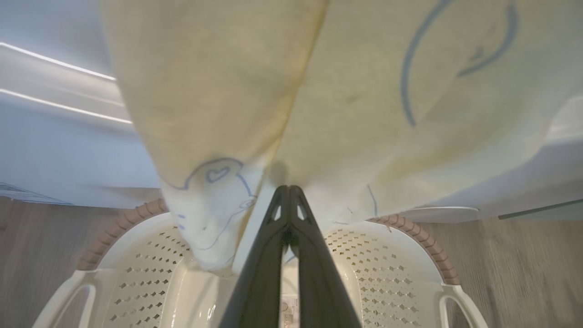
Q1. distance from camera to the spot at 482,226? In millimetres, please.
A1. The spot at 482,226 appears at a camera distance of 392 mm.

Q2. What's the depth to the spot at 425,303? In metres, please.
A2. The spot at 425,303 sits 0.168 m from the camera.

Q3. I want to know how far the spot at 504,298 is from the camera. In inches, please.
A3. Along the camera's viewing axis, the spot at 504,298 is 13.9 in out.

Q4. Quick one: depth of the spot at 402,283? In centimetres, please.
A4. The spot at 402,283 lies at roughly 18.6 cm from the camera.

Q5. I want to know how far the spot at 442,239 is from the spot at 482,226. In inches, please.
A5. The estimated distance from the spot at 482,226 to the spot at 442,239 is 4.0 in.

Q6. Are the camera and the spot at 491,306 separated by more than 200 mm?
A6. Yes

